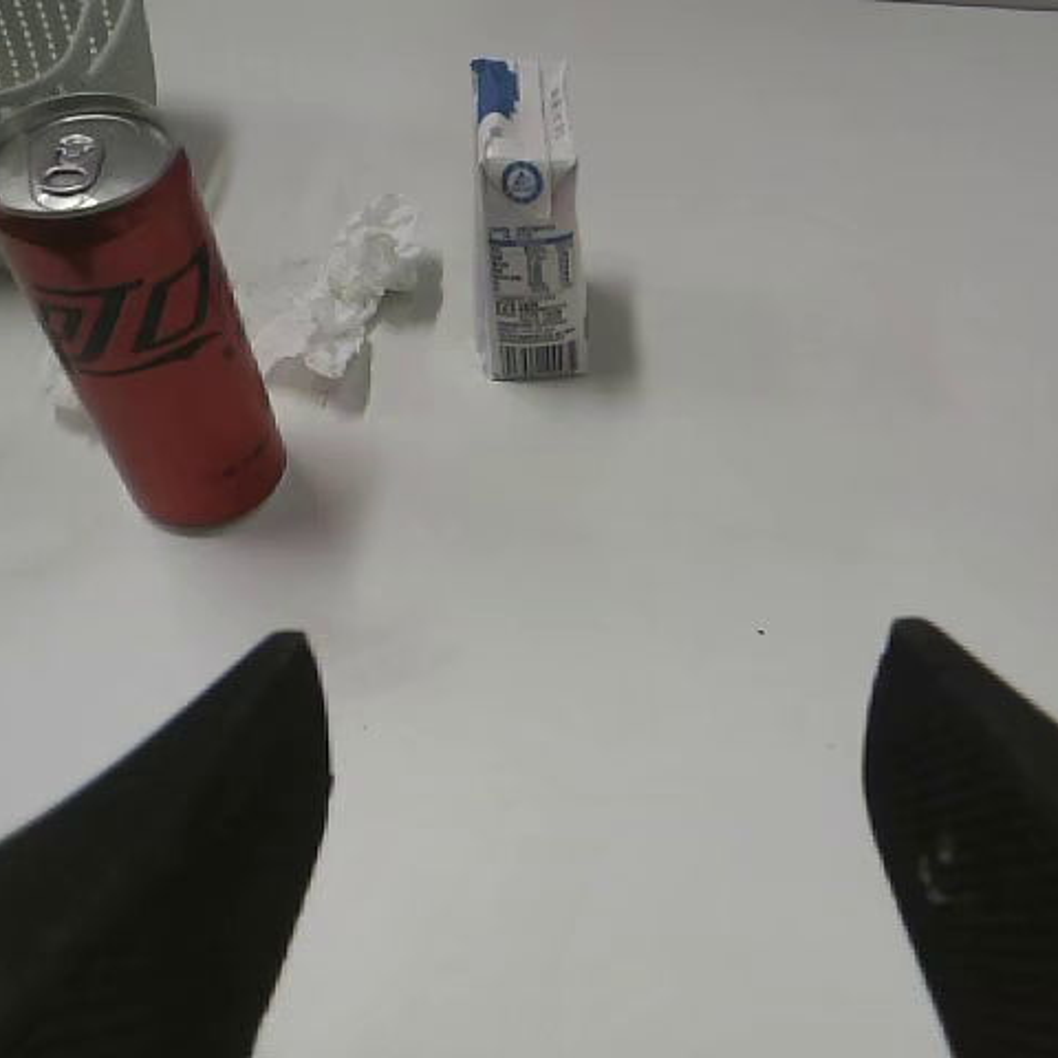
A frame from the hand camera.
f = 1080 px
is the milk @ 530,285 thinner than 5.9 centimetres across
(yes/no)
Yes
